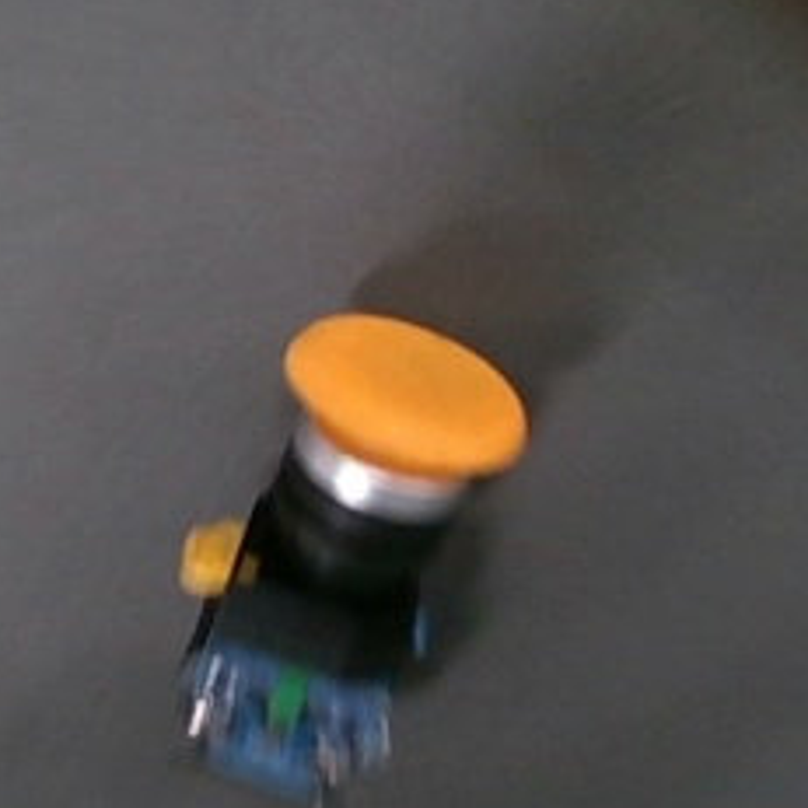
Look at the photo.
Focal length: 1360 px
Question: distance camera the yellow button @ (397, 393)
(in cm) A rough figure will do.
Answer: 21 centimetres

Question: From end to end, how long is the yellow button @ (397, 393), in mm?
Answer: 39 millimetres

